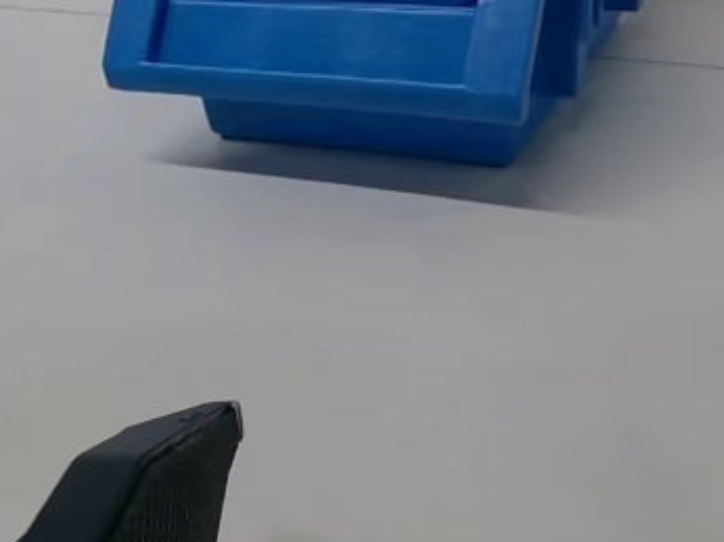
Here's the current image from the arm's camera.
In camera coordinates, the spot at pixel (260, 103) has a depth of 242 millimetres.
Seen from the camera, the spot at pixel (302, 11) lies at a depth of 217 millimetres.
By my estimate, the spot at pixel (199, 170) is 250 millimetres from the camera.
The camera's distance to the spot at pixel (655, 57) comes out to 282 millimetres.
